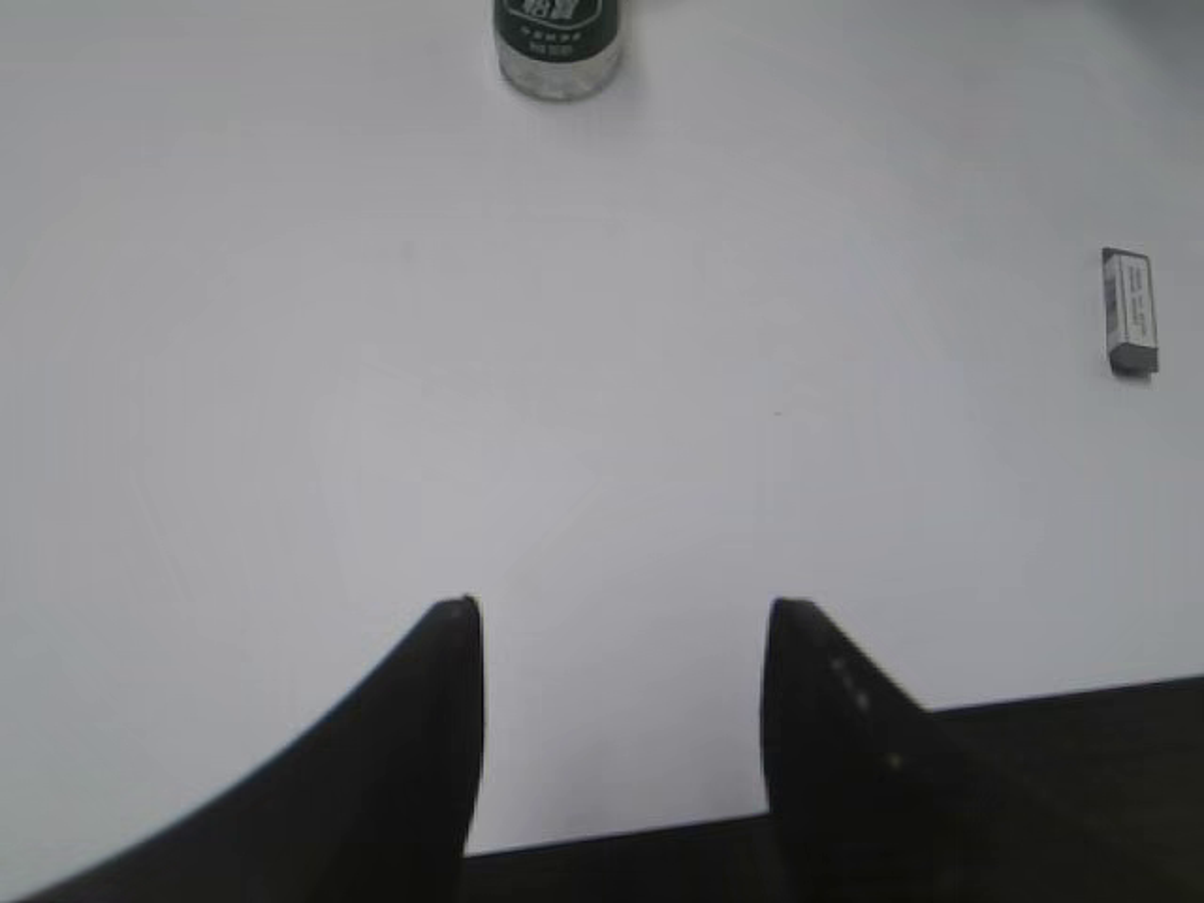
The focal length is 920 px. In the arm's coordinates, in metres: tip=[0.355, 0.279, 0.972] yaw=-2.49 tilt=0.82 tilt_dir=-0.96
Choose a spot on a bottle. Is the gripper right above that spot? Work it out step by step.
Bottle: at (557, 46)
Spot straight below the gripper: (579, 788)
Error right in the picture: about -0.016 m
Error up in the picture: about 0.297 m
Picture right, in the arm's axes = (cos(yaw), sin(yaw)) = (cos(-2.49), sin(-2.49)) = (-0.795, -0.606)
Picture up, in the arm's axes = (-sin(yaw), cos(yaw)) = (0.606, -0.795)
Move = error right * picture right + error up * picture up = -0.016 * (-0.795, -0.606) + 0.297 * (0.606, -0.795) = (0.193, -0.226) m
Goal = tip + move = (0.355, 0.279) + (0.193, -0.226) = (0.548, 0.053) m
Distance to move = sqrt(0.193^2 + (-0.226)^2) = 0.297 m
Lined up (within 0.02 m)? 0.297 >= 0.02, so no
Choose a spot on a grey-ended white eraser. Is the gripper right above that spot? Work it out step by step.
Grey-ended white eraser: at (1125, 271)
Spot straight below the gripper: (579, 788)
Error right in the picture: about 0.224 m
Error up in the picture: about 0.205 m
Picture right, in the arm's axes = (cos(yaw), sin(yaw)) = (cos(-2.49), sin(-2.49)) = (-0.795, -0.606)
Picture up, in the arm's axes = (-sin(yaw), cos(yaw)) = (0.606, -0.795)
Move = error right * picture right + error up * picture up = 0.224 * (-0.795, -0.606) + 0.205 * (0.606, -0.795) = (-0.054, -0.299) m
Goal = tip + move = (0.355, 0.279) + (-0.054, -0.299) = (0.301, -0.020) m
Distance to move = sqrt((-0.054)^2 + (-0.299)^2) = 0.304 m
Lined up (within 0.02 m)? 0.304 >= 0.02, so no
